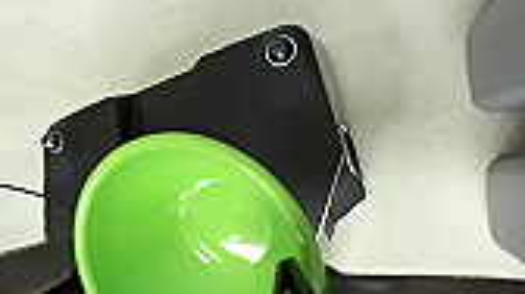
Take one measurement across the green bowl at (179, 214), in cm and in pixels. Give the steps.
Actual span ≈ 12.0 cm
Endpoints: (76, 214), (301, 214)
Span in the image = 301 - 76 = 225 px
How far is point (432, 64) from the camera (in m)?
0.661
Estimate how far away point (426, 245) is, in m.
0.658
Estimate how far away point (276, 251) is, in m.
0.162
